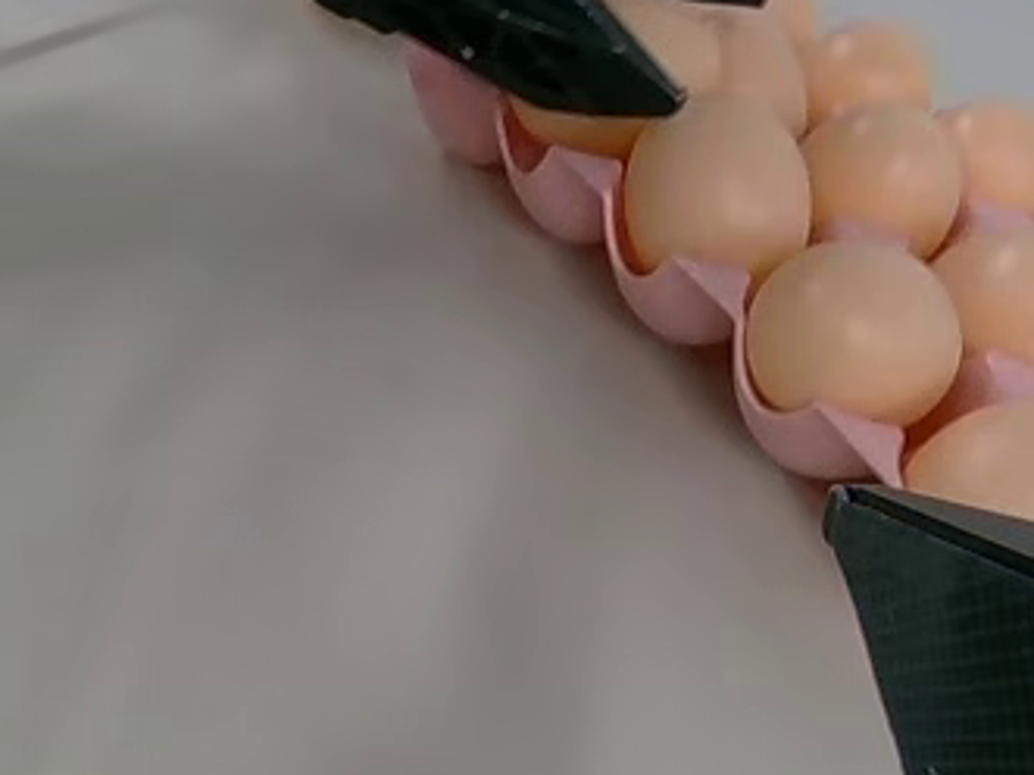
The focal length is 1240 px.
Q: How wide is the egg at (854, 332) from the gripper's point of view? No need to be exact. Reply in plain English.
A: 4 centimeters
Q: How far does the camera sit from the egg at (854, 332)? No need to be exact. Reply in plain English.
A: 23 centimeters, roughly.
